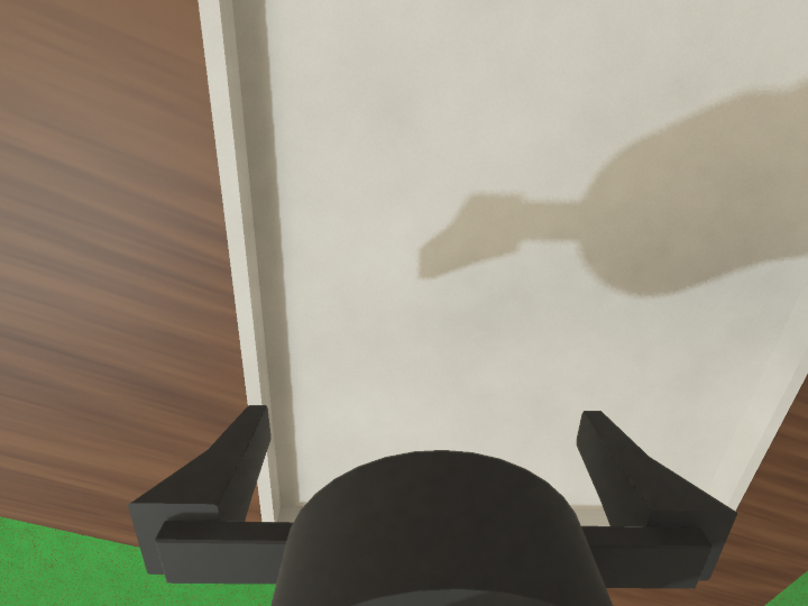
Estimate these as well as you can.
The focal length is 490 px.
Quick one: gripper-relative move to the tray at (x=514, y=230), all three components (cm)? -> 4.0 right / 4.3 up / 7.3 forward
In the gripper's own coordinates, how far up or down is point (x=715, y=478) from its approach axis (cm)? -> 10.4 down
Between point (x=499, y=52) and point (x=65, y=67), which lies closer to the gripper fingers? -> point (x=499, y=52)
Estimate the camera's range to point (x=715, y=478). (Unit: cm) -> 27.7
